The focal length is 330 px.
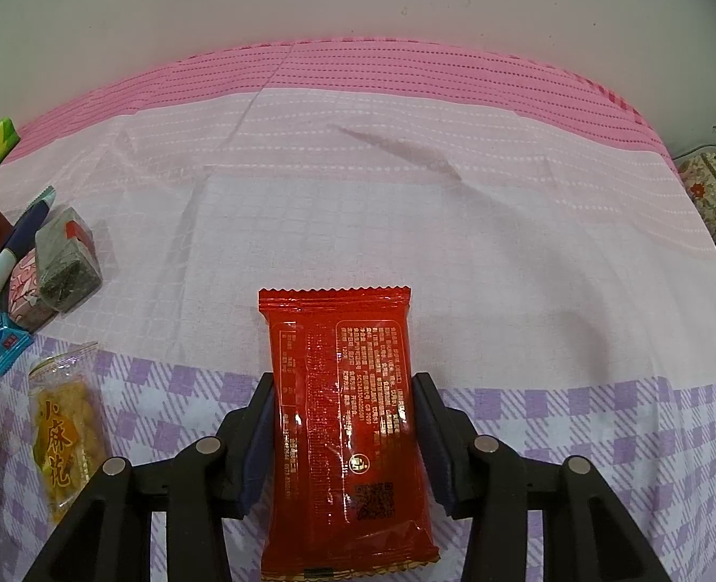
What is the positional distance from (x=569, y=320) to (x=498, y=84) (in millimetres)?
268

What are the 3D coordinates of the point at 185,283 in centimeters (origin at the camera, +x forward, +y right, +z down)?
(14.7, -8.4, -0.4)

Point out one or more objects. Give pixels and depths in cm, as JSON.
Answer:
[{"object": "red foil packet", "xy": [346, 416], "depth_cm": 10.5}]

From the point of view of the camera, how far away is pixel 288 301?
12.7 cm

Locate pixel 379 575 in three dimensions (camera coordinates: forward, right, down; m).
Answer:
(0.087, 0.009, 0.103)

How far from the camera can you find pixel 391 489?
0.311ft

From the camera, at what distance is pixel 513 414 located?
12.0 cm

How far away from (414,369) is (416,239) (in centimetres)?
6.6

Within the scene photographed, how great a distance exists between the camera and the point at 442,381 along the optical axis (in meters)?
0.127

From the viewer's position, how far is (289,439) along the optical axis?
0.329 feet

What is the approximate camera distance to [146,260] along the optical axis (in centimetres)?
15.4

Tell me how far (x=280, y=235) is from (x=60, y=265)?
127 millimetres

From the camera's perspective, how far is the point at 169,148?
8.20 inches

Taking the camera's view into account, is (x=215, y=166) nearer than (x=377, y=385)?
No

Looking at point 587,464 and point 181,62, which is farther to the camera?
point 181,62

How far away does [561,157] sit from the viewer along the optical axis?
0.213 meters

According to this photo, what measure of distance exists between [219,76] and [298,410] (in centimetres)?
35.0

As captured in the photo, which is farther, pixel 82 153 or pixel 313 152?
pixel 82 153
